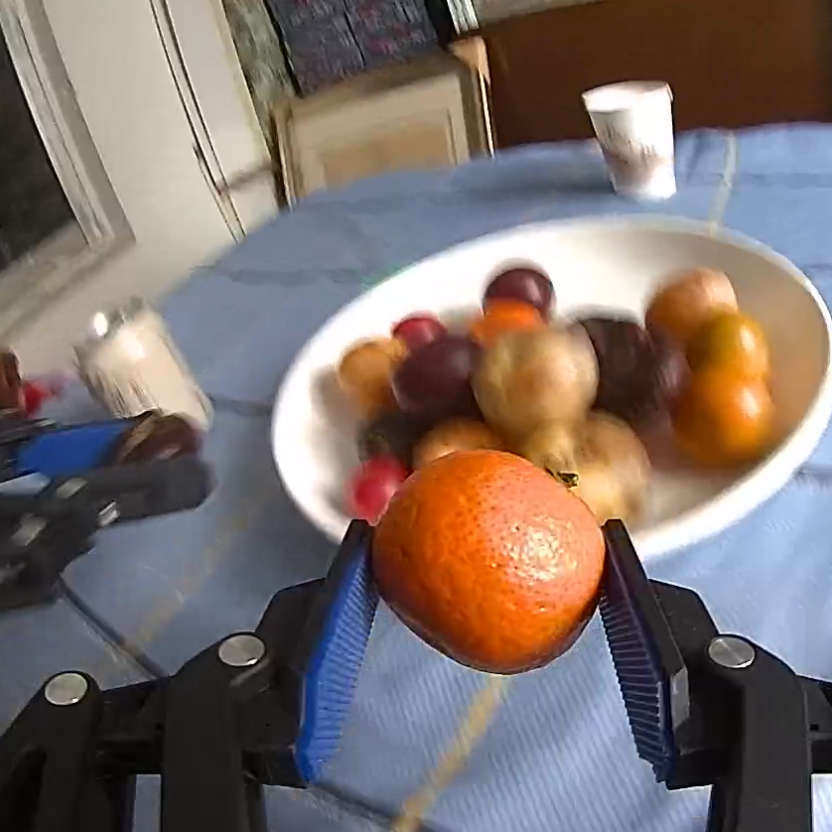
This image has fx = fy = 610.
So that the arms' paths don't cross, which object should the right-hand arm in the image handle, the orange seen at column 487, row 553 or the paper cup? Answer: The paper cup.
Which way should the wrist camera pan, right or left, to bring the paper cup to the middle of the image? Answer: Right.
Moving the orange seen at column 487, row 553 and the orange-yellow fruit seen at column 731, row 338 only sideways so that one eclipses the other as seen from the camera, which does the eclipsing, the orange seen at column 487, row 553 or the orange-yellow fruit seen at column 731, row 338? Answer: The orange.
